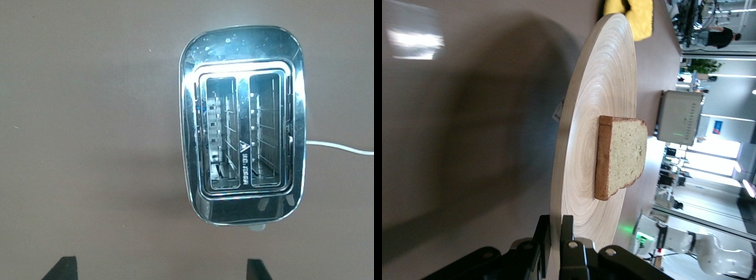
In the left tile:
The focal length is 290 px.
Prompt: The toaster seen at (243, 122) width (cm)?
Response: Something like 15.4 centimeters.

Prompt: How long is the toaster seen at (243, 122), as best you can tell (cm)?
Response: 24.4 centimeters or so.

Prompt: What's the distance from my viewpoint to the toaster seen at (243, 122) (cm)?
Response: Its depth is about 36.2 centimeters.

